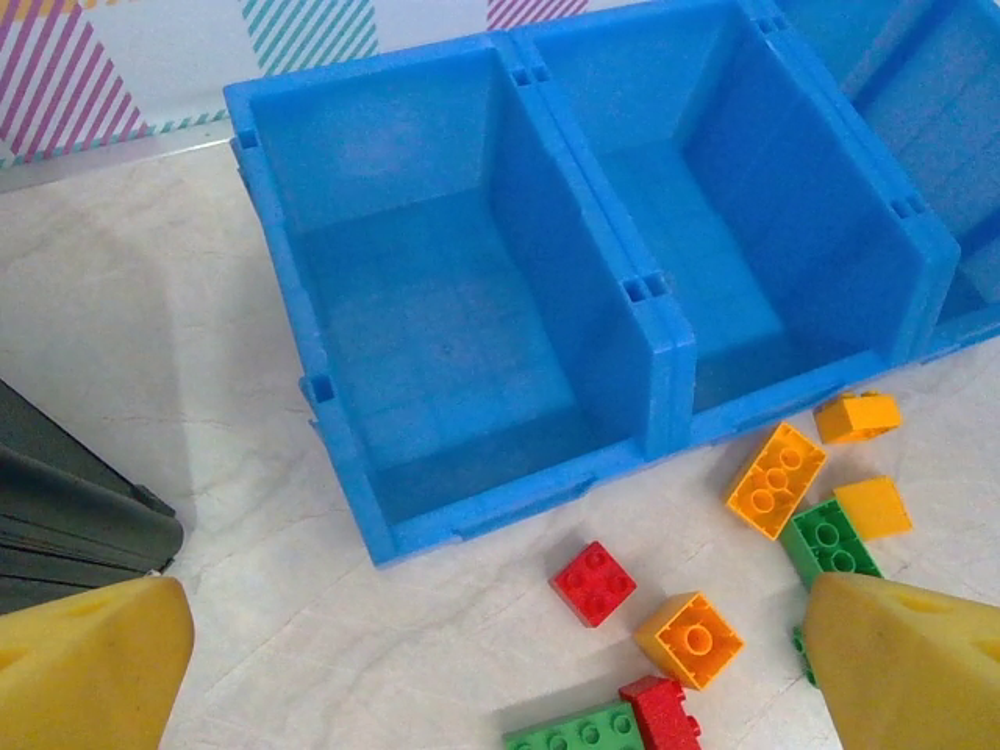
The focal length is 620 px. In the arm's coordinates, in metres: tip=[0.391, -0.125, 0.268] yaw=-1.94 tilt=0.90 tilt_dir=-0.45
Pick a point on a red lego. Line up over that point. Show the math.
Red lego: at (594, 582)
Where the gripper would land: (450, 649)
Offset right in the picture ≈ 0.073 m
Offset up in the picture ≈ 0.030 m
Picture right, in the arm's axes = (cos(yaw), sin(yaw)) = (cos(-1.94), sin(-1.94)) = (-0.361, -0.933)
Picture up, in the arm's axes = (-sin(yaw), cos(yaw)) = (0.933, -0.361)
Move = offset right · picture right + offset up · picture up = 0.073 · (-0.361, -0.933) + 0.030 · (0.933, -0.361) = (0.002, -0.079) m
New position = tip + move = (0.391, -0.125) + (0.002, -0.079) = (0.393, -0.204) m
Length of the move = √(0.002² + (-0.079)²) = 0.079 m
Lined up to begin with (within 0.02 m)? 0.079 ≥ 0.02, so no
